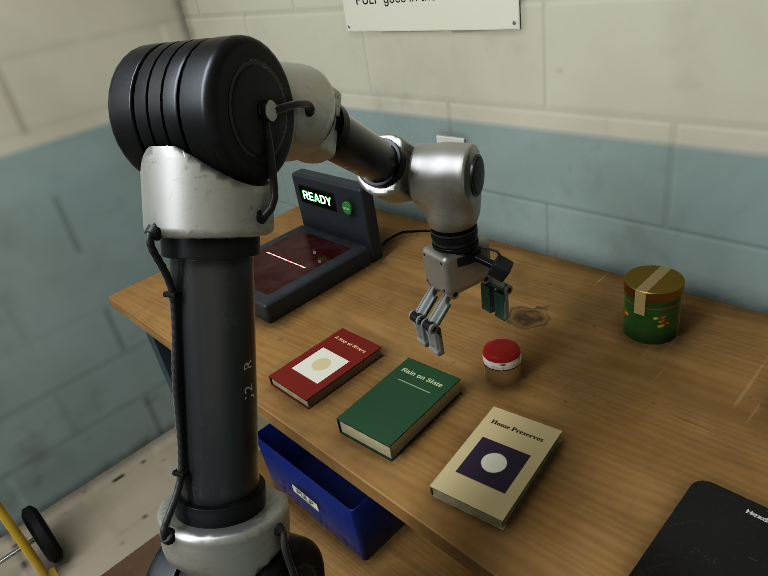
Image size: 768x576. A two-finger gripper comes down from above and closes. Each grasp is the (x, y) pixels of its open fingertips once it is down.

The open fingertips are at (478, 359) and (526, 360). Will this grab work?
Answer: Yes

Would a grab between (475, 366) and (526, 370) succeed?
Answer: Yes

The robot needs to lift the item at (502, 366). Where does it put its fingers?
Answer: [[477, 363], [527, 361]]

